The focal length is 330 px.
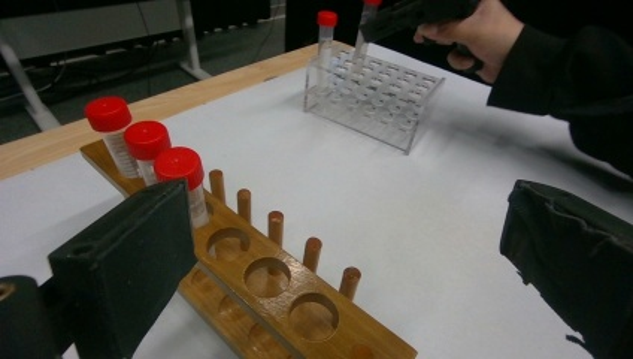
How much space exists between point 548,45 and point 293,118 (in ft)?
0.983

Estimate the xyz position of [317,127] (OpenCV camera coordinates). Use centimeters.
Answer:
(0.1, -6.8, 42.1)

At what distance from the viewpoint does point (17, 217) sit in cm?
27.6

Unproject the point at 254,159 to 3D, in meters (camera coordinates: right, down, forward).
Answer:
(-0.069, -0.023, 0.363)

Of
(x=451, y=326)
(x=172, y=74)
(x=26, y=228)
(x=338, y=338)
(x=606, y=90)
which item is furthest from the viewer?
(x=172, y=74)

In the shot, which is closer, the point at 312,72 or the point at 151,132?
the point at 151,132

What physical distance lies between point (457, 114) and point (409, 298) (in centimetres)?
32.7

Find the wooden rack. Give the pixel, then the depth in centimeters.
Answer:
[284, 298], 15.3 centimeters

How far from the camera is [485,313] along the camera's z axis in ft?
0.817

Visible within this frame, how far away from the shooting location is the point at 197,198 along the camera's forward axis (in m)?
0.160

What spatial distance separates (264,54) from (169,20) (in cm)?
64.1

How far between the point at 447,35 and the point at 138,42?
2140 millimetres

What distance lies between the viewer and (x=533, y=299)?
10.24 inches

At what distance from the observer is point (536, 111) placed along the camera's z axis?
1.235 feet

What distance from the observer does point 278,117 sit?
431 millimetres

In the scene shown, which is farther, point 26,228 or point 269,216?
point 26,228

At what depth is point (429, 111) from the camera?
39.8 centimetres

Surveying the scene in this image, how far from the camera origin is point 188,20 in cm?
162.0
